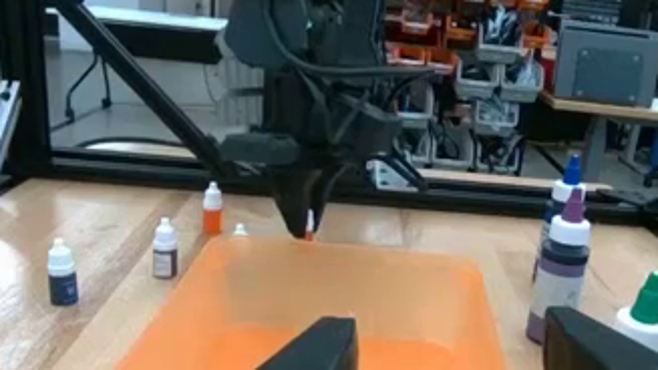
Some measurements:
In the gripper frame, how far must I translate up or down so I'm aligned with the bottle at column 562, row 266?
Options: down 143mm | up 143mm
down 143mm
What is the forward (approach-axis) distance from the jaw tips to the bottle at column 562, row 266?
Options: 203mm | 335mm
335mm
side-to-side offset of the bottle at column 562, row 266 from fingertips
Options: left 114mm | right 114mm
right 114mm
